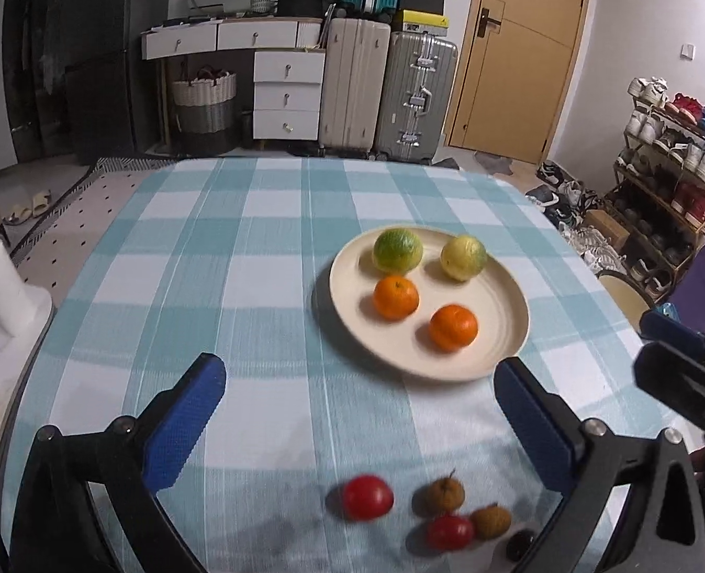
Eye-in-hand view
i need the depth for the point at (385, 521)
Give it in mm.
191
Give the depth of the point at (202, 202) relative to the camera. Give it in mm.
454
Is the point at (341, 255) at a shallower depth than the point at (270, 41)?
yes
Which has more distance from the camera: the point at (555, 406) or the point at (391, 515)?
point at (391, 515)
